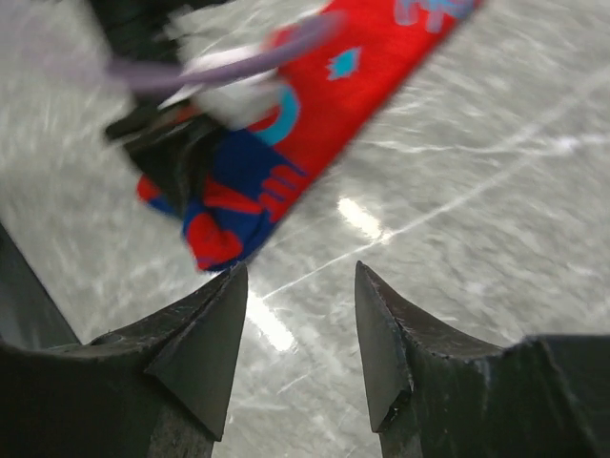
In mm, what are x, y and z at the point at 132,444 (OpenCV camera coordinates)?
(-31, 37, 63)

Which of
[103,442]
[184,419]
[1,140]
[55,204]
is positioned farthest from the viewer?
[1,140]

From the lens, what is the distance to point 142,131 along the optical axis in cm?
28.6

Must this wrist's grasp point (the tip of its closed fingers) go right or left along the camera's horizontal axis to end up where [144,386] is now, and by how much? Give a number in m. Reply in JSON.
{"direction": "left", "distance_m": 0.023}

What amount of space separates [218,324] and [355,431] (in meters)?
0.236

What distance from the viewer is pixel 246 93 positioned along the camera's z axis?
0.791ft

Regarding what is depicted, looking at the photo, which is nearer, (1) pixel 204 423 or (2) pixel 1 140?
(1) pixel 204 423

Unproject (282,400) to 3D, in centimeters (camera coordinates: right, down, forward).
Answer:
(-2.5, 14.5, 31.2)

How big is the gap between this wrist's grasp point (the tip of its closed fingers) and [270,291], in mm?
195

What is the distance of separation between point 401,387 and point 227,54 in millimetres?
236

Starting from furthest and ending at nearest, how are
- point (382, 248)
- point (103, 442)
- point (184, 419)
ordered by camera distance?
1. point (382, 248)
2. point (184, 419)
3. point (103, 442)

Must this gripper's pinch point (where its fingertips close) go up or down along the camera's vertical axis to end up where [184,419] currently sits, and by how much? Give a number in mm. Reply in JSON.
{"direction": "down", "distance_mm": 23}

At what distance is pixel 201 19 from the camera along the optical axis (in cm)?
43.9

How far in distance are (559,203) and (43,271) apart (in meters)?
0.512

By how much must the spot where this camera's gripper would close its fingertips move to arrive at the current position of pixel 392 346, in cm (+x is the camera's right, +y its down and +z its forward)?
(2.1, 0.6, -7.4)

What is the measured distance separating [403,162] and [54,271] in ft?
1.266

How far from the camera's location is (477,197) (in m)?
0.311

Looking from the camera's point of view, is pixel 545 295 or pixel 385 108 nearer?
pixel 545 295

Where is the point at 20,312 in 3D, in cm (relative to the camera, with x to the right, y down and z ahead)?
(-31.7, 9.3, 40.1)

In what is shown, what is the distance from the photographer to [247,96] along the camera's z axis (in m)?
0.242

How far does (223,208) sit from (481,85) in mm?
260

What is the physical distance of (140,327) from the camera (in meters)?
0.085

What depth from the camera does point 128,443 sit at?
0.062 m

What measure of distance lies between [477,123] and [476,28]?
0.325ft

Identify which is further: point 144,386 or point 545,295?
point 545,295

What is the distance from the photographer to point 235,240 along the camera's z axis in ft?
1.118

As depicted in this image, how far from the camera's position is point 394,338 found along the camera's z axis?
78 millimetres
